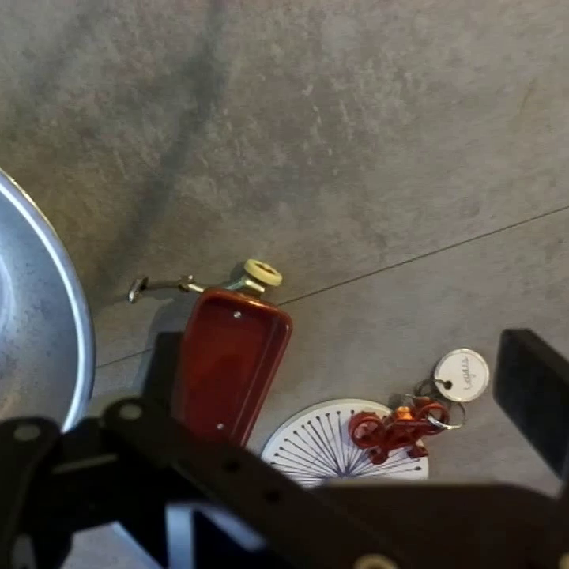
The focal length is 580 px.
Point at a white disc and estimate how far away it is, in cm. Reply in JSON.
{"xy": [461, 370], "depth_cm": 33.8}
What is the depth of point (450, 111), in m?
0.295
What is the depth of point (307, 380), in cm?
33.8
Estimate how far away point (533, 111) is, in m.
0.297
